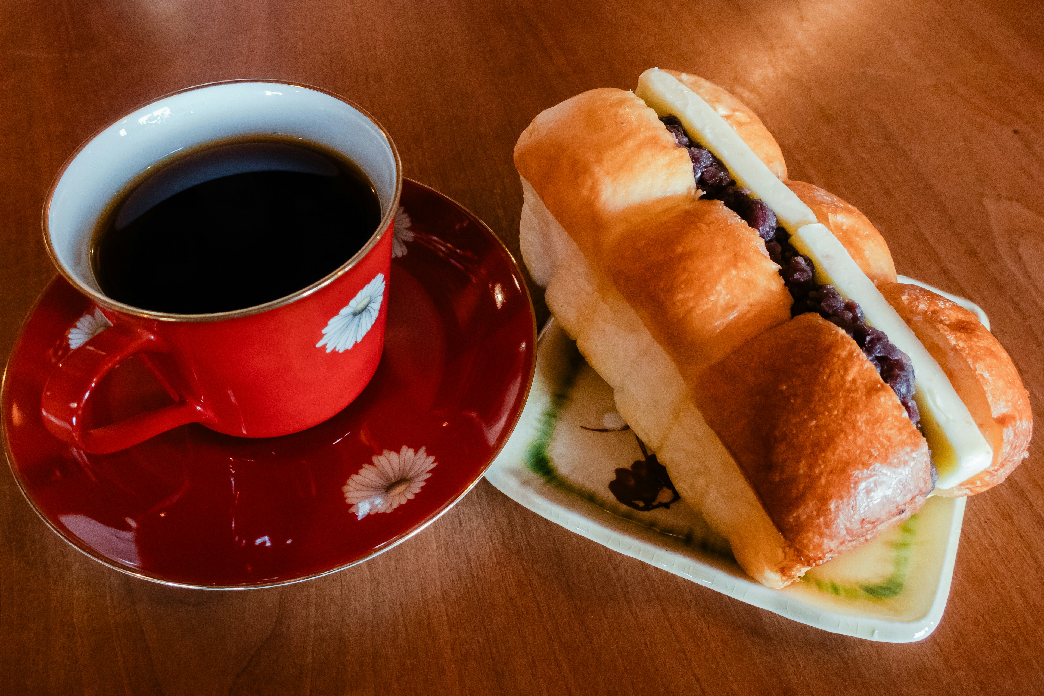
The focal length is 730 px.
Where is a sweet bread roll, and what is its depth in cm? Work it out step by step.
Location: (724, 331)
Endpoints: (561, 105), (870, 535)
Apparent size = sqrt((870 - 561)^2 + (535 - 105)^2) = 530 px
Actual size ≈ 14.1 cm
Distance = focal length * actual size / apparent size = 730 * 14.1 / 530 = 19.4 cm
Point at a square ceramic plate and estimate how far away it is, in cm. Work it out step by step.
Location: (682, 540)
Endpoints: (515, 435), (945, 606)
Apparent size = sqrt((945 - 515)^2 + (606 - 435)^2) = 463 px
Actual size ≈ 12.2 cm
Distance = focal length * actual size / apparent size = 730 * 12.2 / 463 = 19.2 cm
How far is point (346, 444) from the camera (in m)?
0.19
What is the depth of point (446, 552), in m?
0.19
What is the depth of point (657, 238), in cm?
20.0
